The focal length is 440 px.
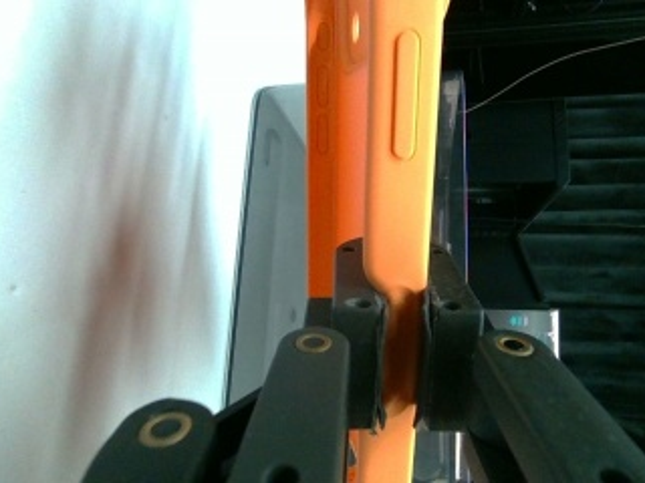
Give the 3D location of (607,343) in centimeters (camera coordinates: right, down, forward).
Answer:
(125.2, 44.7, 184.7)

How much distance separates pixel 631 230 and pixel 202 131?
225.6 centimetres

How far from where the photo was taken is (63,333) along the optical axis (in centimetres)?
10.4

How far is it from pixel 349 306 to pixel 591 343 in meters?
2.185

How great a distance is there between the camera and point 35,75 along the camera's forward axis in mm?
97

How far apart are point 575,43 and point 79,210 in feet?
4.811

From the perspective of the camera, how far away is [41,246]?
0.323 ft

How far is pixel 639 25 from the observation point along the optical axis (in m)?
1.131

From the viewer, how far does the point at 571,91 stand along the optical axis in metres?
1.290

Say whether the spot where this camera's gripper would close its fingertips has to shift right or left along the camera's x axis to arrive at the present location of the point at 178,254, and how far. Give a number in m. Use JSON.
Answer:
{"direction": "left", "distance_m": 0.063}

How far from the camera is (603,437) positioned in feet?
0.159

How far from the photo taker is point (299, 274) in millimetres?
281

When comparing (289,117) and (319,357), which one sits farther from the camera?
(289,117)

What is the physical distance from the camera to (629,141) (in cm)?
196.3

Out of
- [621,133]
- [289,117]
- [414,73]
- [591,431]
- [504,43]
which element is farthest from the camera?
[621,133]

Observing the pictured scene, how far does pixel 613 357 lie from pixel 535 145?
113.4 cm

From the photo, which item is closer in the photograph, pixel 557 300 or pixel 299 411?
pixel 299 411

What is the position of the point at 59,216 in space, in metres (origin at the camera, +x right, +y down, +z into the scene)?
(-0.060, -0.006, 0.103)

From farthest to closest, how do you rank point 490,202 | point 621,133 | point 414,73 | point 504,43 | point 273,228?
point 621,133 → point 490,202 → point 504,43 → point 273,228 → point 414,73

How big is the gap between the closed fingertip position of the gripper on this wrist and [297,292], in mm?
170

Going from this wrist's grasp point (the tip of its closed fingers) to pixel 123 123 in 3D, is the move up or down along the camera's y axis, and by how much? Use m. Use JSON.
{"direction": "up", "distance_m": 0.041}

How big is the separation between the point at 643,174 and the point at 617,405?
1.045 metres

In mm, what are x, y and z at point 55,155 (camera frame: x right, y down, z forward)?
(-61, -19, 102)

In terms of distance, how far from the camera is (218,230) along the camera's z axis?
17.8cm

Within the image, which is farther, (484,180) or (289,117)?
(484,180)

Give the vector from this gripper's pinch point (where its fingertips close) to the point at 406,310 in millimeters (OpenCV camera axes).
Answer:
(1, 4, -32)

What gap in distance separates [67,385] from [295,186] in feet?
0.602
